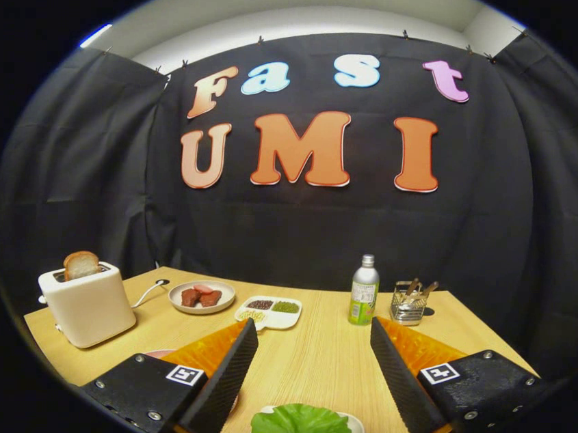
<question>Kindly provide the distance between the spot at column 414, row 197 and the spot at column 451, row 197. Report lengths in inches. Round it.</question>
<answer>Roughly 6 inches in a straight line.</answer>
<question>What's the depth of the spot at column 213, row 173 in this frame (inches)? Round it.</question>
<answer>37 inches, roughly.</answer>
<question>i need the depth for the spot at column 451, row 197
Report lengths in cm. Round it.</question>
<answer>It's about 63 centimeters away.</answer>
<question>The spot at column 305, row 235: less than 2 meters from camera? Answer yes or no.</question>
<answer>yes</answer>
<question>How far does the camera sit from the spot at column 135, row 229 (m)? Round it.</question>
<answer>About 1.02 meters from the camera.</answer>
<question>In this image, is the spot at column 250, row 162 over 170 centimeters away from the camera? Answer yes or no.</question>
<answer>no</answer>
